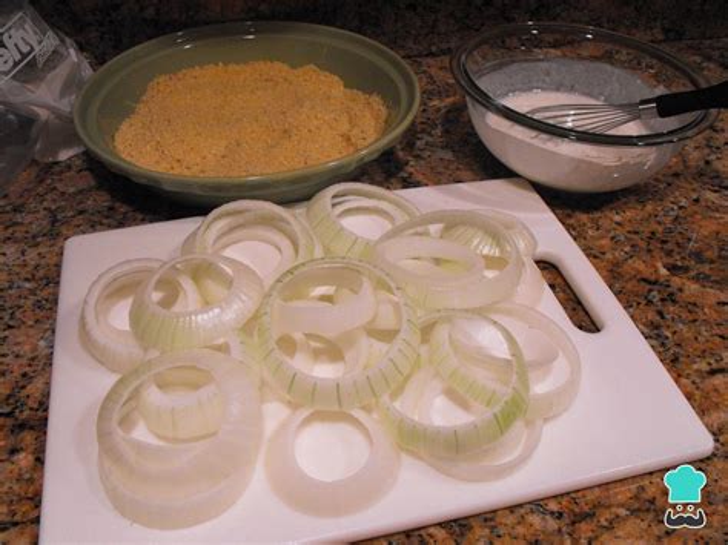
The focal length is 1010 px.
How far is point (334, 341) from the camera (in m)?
0.643
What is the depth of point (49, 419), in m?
0.606
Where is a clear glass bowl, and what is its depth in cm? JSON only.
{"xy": [575, 75], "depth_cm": 80.8}
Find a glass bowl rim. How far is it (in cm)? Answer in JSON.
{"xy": [567, 132], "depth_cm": 69.7}
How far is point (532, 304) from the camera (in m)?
0.672
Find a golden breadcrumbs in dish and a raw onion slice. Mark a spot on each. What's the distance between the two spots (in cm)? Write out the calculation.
Golden breadcrumbs in dish: at (246, 120), depth: about 76.8 cm
Raw onion slice: at (180, 464), depth: about 56.7 cm
Difference across the image: about 22.3 cm
Depth difference = 76.8 - 56.7 = 20.1 cm
Total distance = sqrt(difference across the image^2 + depth difference^2) = sqrt(22.3^2 + 20.1^2) = 30.0 cm
